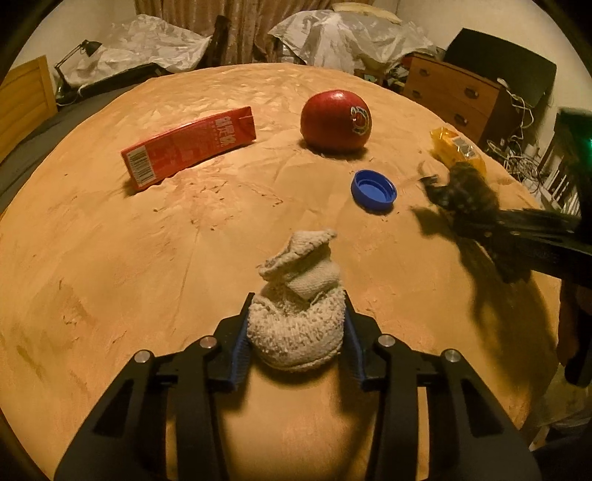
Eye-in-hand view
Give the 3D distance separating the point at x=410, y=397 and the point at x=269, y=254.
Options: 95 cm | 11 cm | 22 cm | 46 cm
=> 11 cm
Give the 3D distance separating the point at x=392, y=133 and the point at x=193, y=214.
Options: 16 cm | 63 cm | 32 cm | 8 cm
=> 32 cm
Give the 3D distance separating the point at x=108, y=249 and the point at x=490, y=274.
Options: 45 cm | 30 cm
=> 30 cm
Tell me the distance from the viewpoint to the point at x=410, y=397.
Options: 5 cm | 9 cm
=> 5 cm
